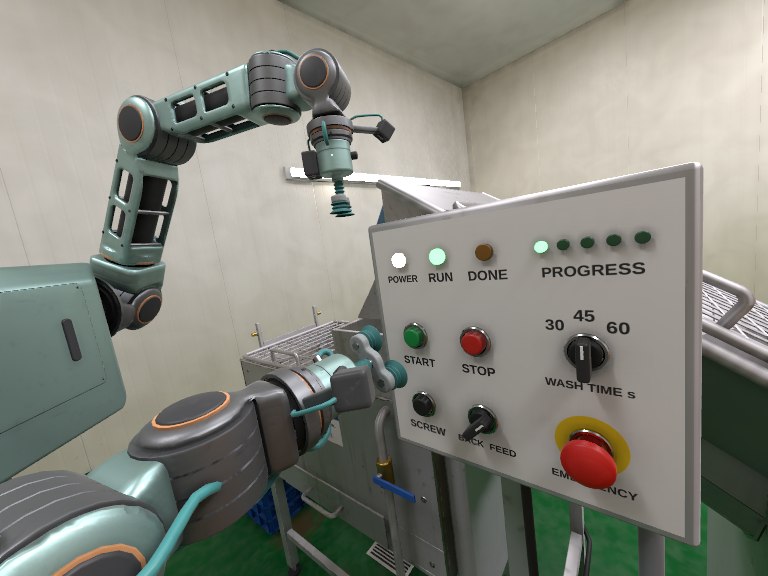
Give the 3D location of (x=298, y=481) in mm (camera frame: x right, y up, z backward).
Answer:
(-286, -647, -1013)

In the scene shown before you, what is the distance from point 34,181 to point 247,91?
2.275 meters

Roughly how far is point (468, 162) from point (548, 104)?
1.326 m

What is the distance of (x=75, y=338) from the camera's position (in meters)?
0.477

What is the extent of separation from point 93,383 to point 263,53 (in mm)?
581

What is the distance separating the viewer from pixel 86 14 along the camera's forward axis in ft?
6.260

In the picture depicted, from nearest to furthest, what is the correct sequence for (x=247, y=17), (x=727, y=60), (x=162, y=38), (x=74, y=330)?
(x=74, y=330)
(x=162, y=38)
(x=247, y=17)
(x=727, y=60)

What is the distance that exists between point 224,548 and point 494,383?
1747mm

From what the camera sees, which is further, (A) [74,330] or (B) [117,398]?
(B) [117,398]

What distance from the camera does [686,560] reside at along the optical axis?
1100 mm

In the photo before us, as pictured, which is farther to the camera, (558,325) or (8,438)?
(8,438)

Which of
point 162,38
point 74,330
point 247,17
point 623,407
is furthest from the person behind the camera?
point 247,17

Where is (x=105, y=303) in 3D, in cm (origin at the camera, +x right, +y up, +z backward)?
(-52.3, -2.9, -56.9)

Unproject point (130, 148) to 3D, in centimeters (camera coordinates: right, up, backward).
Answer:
(-43.5, 24.0, -52.1)

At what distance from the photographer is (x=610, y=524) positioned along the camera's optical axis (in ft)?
4.148

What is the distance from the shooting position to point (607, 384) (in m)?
0.273

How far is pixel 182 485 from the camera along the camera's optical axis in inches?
6.53

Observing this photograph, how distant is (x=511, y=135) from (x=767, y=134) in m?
2.543

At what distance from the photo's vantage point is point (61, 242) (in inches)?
72.34

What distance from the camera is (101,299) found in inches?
22.50

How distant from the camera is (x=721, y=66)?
3.040 m

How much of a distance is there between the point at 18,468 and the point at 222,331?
2241 millimetres
